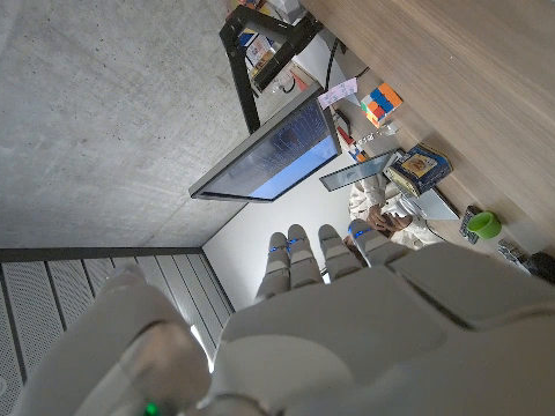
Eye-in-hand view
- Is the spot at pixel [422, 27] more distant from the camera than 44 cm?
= no
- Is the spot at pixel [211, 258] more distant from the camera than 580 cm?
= no
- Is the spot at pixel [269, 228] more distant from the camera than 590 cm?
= no
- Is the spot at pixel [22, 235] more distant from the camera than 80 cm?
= yes
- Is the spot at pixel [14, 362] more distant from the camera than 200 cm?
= no
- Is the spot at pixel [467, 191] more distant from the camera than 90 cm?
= no
